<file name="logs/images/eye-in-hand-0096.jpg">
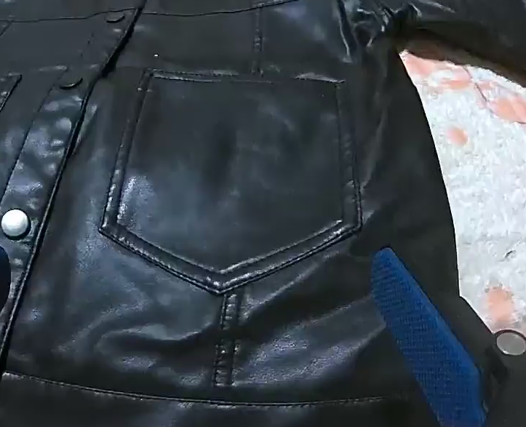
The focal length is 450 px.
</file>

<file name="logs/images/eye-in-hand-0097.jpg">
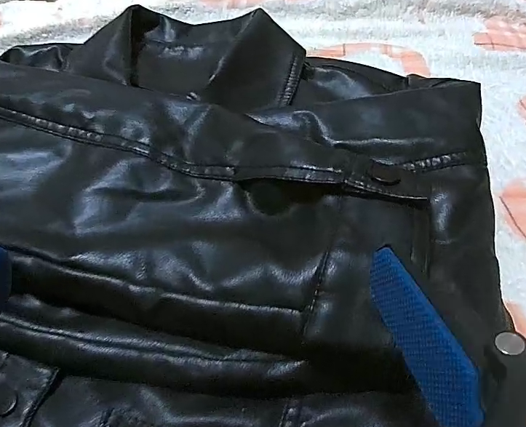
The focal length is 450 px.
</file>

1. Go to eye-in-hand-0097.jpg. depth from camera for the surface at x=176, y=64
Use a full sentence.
Along the camera's viewing axis, the surface at x=176, y=64 is 0.341 meters out.
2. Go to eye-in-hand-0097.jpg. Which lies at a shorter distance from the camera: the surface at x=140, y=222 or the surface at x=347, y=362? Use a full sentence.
Comparing the surface at x=140, y=222 and the surface at x=347, y=362, the smaller distance from the camera belongs to the surface at x=347, y=362.
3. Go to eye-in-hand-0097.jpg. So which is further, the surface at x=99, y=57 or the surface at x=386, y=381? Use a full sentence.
When the surface at x=99, y=57 and the surface at x=386, y=381 are compared by camera distance, the farther is the surface at x=99, y=57.
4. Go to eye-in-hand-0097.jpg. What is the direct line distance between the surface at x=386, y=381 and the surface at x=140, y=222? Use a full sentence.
In the real scene, the surface at x=386, y=381 and the surface at x=140, y=222 are separated by 0.142 meters, point to point.
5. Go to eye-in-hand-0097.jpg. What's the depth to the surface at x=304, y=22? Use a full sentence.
The camera depth at the surface at x=304, y=22 is 0.406 meters.
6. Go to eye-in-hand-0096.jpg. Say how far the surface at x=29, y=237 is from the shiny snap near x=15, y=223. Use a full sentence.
Measured point to point, the surface at x=29, y=237 and the shiny snap near x=15, y=223 are 0.012 meters apart.
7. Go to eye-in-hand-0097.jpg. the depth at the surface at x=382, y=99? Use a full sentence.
The surface at x=382, y=99 sits 0.271 meters from the camera.
